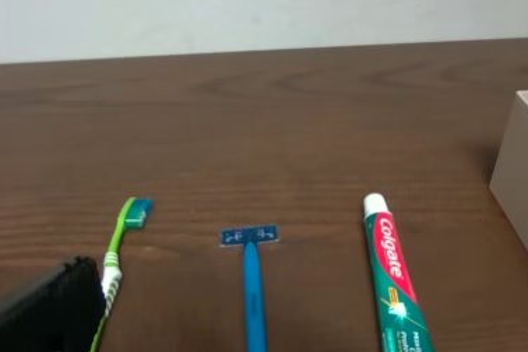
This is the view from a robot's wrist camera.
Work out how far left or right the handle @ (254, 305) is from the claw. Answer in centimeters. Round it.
Something like 3 centimeters left.
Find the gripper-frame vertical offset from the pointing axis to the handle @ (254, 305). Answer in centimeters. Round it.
The up/down offset of the handle @ (254, 305) from the tool axis, in the gripper frame, is 15 centimeters down.
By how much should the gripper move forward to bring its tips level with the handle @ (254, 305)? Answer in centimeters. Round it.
12 centimeters forward.
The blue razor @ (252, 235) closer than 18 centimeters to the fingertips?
Nope
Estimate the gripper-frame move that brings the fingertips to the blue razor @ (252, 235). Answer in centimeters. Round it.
The hand-frame displacement from the fingertips to the blue razor @ (252, 235) is 4 centimeters left, 15 centimeters down and 19 centimeters forward.
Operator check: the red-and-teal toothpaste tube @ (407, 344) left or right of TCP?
That's right.
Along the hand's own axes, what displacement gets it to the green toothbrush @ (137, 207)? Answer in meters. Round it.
Move the gripper 0.13 meters left, 0.14 meters down and 0.21 meters forward.
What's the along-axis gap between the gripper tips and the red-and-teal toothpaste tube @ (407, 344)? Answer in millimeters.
Still 96 millimeters.
